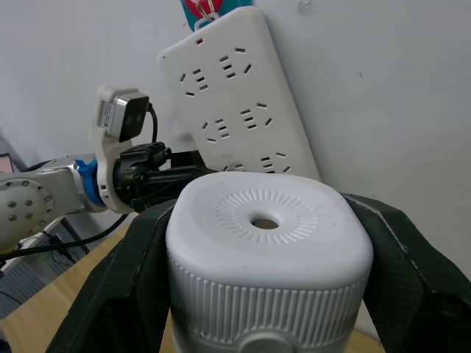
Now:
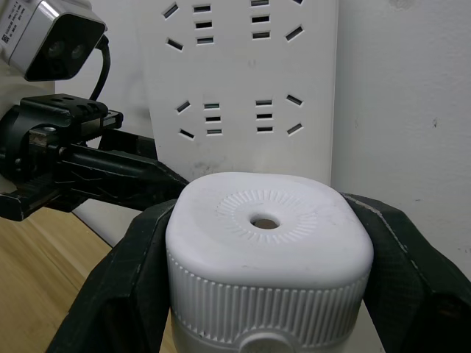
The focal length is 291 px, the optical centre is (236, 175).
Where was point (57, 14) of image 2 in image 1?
[126, 102]
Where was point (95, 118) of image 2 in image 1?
[159, 151]
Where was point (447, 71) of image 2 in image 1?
[361, 40]
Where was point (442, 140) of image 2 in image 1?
[381, 84]
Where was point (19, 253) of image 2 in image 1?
hidden
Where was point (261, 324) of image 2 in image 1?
moved
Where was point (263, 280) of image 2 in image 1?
moved
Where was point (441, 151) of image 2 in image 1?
[384, 92]
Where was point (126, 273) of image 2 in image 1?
on the gripper
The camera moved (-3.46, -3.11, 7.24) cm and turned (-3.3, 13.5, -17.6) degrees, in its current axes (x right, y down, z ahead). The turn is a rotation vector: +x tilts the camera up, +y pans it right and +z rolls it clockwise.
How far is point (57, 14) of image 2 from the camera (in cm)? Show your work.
Same point in image 1: (126, 102)
Lens distortion: small
Corrected for the turn = (126, 102) rotated by (3.3, -13.5, 17.6) degrees = (72, 28)
Shift in x = 72 - 57 = 15 px
Pixels from centre = 72 - 236 = -164 px
Depth = (focal length * move right - pixels from centre * move ahead) / shift = (291 * (-3.46) - (-164) * 7.24) / 15 = (-1006.86 - (-1187.36)) / 15 = 180.5 / 15 = 12.0 cm
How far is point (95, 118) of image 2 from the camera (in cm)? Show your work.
Same point in image 1: (159, 151)
Lens distortion: small
Corrected for the turn = (159, 151) rotated by (3.3, -13.5, 17.6) degrees = (94, 95)
Shift in y = 95 - 118 = -23 px
Pixels from centre = 95 - 175 = -80 px
Depth = (focal length * move down - pixels from centre * move ahead) / shift = (291 * (-3.11) - (-80) * 7.24) / (-23) = (-905.01 - (-579.2)) / (-23) = -325.81 / (-23) = 14.2 cm
